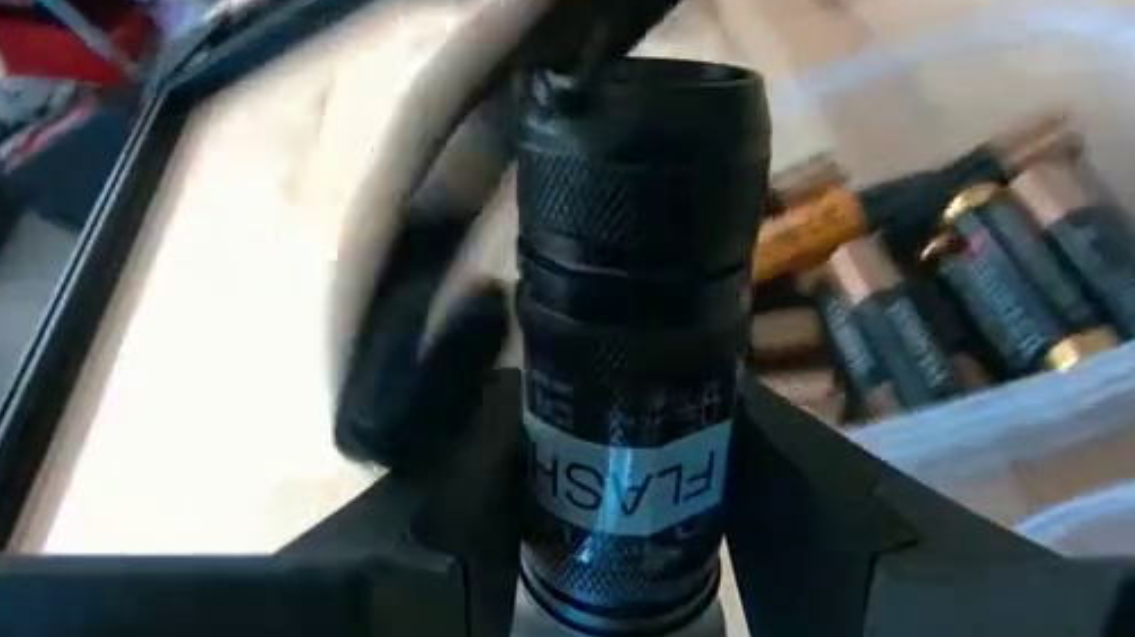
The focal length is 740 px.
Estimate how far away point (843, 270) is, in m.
0.166
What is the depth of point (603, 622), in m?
0.084
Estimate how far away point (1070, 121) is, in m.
0.198
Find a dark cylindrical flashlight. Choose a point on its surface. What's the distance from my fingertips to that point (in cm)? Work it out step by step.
Where the fingertips would meet: at (628, 404), depth ≈ 11.0 cm
Dark cylindrical flashlight: at (642, 143), depth ≈ 6.8 cm
Ahead = object depth − fingertip depth = 6.8 − 11.0 = -4.2 cm
Right of the fingertips ≈ -0.2 cm
Down from the fingertips ≈ -3.1 cm
Total distance = √(ahead² + right² + down²) = √((-4.2)² + (-0.2)² + (-3.1)²) = 5.2 cm
